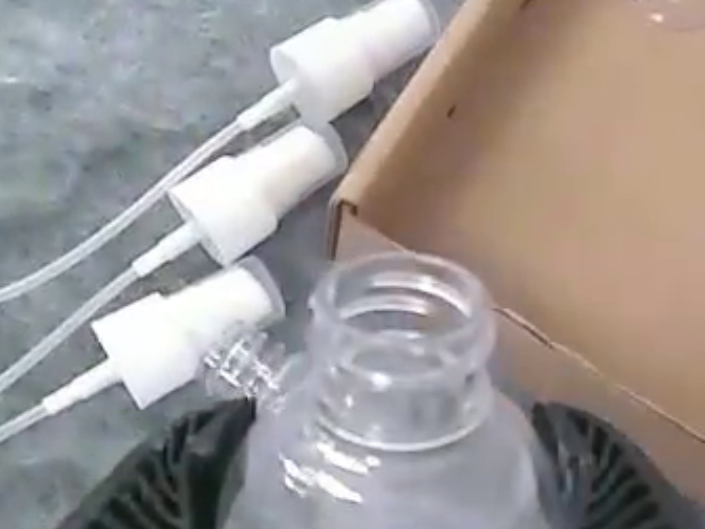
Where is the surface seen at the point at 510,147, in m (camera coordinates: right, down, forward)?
(0.056, -0.041, 0.331)

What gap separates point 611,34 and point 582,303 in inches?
4.08

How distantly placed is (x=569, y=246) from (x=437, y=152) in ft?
0.186

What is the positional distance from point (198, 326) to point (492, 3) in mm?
126

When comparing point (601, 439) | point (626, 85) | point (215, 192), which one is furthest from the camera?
point (626, 85)

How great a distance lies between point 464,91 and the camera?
32.5 cm

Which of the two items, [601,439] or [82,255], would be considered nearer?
[601,439]

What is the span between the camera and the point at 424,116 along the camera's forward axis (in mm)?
278

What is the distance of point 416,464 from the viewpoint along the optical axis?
0.123m

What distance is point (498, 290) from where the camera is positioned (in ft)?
1.035

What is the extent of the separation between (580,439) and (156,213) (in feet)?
0.670

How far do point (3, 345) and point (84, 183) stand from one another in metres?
0.053

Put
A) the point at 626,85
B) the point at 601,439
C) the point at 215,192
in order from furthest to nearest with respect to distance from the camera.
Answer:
the point at 626,85, the point at 215,192, the point at 601,439

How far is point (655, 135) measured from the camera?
0.336 metres

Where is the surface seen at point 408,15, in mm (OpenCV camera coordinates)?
(19, -83, 316)

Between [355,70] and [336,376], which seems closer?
[336,376]

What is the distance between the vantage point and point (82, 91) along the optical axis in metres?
0.305

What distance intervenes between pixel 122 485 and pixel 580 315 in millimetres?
230

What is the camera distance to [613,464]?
4.45 inches

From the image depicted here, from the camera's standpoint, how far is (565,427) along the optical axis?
0.121m

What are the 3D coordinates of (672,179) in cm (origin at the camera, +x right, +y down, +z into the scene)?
(11.5, -3.1, 33.1)

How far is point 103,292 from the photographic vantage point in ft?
0.955

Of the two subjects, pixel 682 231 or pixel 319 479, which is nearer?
pixel 319 479
